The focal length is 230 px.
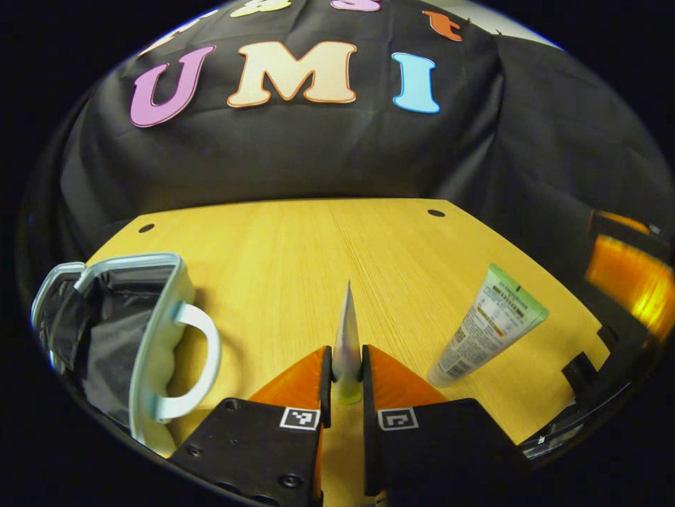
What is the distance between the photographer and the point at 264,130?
502 millimetres

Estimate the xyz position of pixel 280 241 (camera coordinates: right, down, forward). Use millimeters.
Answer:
(-112, -28, 433)

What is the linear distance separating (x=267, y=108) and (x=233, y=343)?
60.8cm

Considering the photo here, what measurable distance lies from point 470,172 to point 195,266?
0.891 meters

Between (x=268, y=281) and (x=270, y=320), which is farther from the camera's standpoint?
(x=268, y=281)

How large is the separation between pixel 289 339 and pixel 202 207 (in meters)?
0.593

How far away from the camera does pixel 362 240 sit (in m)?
0.453

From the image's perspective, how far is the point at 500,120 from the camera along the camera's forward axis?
1.728 feet

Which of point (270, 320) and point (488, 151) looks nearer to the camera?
point (270, 320)

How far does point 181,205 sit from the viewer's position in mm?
588

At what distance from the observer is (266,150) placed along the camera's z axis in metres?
0.542

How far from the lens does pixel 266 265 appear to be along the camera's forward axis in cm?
36.1

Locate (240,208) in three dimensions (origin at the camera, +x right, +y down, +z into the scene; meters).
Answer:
(-0.275, -0.144, 0.587)

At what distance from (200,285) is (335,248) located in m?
0.249

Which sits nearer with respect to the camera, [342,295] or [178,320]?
[178,320]

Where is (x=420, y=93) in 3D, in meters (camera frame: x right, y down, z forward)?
(0.238, -0.553, 0.479)

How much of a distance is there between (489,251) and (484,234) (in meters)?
0.110

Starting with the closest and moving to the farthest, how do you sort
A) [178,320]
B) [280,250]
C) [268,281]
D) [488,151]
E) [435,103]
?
[178,320], [268,281], [280,250], [435,103], [488,151]

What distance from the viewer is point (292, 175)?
0.610 m

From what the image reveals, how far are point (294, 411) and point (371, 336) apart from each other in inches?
7.59

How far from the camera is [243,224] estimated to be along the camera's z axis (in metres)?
0.497

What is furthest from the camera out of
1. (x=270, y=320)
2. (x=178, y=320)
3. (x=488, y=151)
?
(x=488, y=151)

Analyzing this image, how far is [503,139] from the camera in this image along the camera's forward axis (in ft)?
1.827
